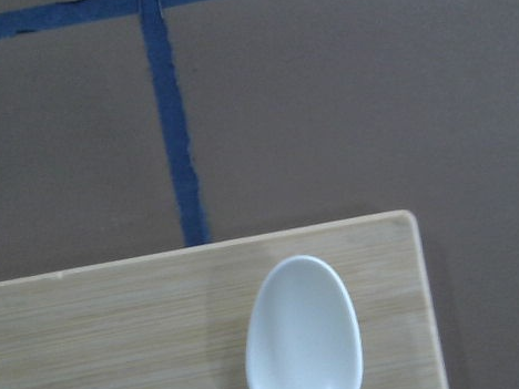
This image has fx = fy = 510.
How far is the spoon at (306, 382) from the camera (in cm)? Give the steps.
Physical span ~ 3.4 cm
Endpoints: (247, 382), (362, 382)
Apparent span = 362 - 247 = 115 px
Distance from the camera = focal length * physical span / apparent span = 510 * 3.4 / 115 = 15.1 cm
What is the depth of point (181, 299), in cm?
17.2
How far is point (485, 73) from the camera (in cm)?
20.1
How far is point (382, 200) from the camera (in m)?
0.194
